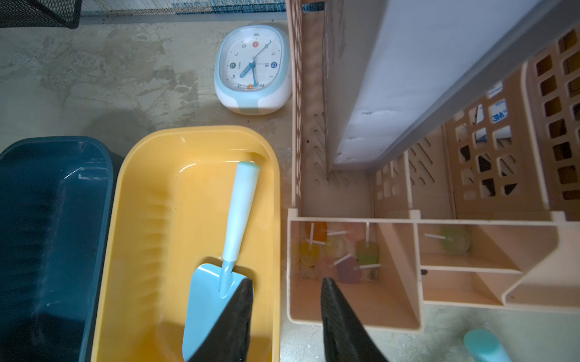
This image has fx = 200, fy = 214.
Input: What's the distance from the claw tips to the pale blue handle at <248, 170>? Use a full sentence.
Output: Measured from the fingertips, the pale blue handle at <248, 170> is 0.145 m away.
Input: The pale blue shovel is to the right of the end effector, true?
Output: no
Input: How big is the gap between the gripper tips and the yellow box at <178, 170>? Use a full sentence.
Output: The separation between the fingertips and the yellow box measures 0.221 m.
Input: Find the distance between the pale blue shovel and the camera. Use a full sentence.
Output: From the lens, the pale blue shovel is about 0.223 m away.
